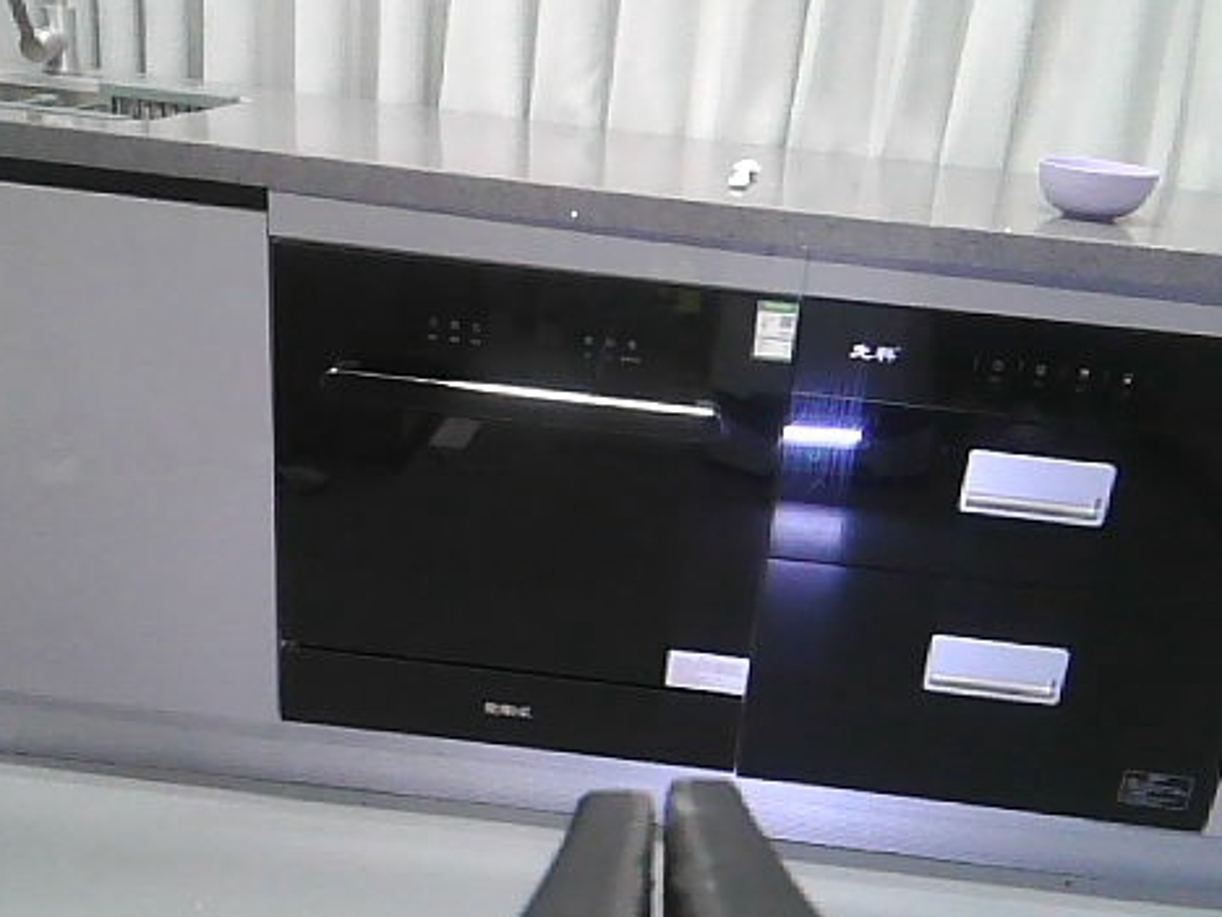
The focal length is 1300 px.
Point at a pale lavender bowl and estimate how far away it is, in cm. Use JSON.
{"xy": [1097, 186], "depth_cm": 143.5}
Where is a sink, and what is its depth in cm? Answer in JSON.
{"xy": [27, 82], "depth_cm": 177.9}
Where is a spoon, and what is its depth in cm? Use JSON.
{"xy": [745, 171], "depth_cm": 153.8}
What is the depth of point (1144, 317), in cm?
138.6
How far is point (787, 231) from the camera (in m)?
1.366
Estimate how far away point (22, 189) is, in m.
1.418
